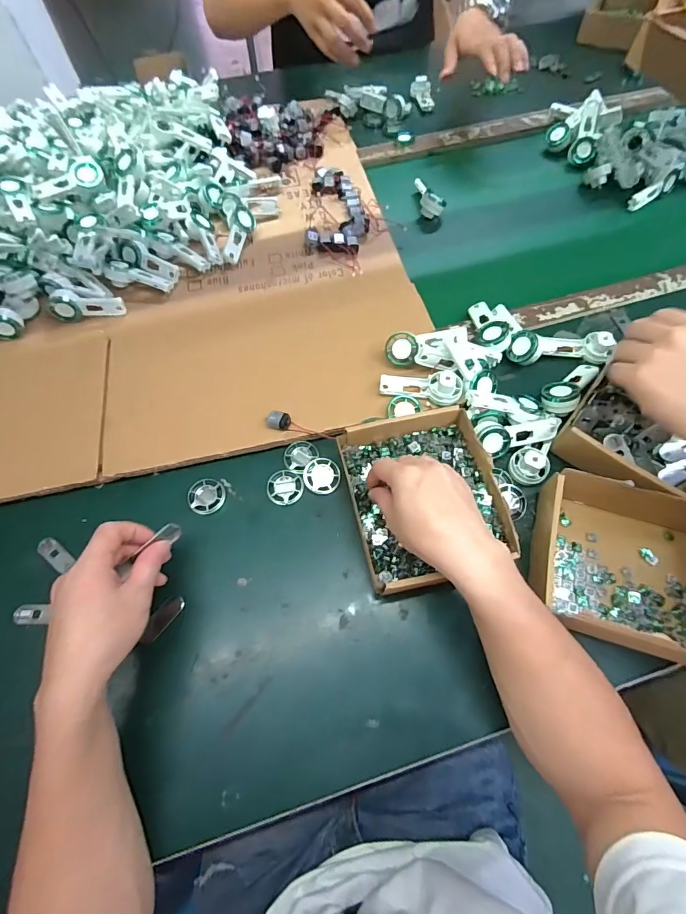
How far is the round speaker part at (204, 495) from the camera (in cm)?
45.8
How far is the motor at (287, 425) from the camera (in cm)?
47.5
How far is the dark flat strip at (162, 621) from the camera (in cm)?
40.2
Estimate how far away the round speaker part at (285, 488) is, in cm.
46.0
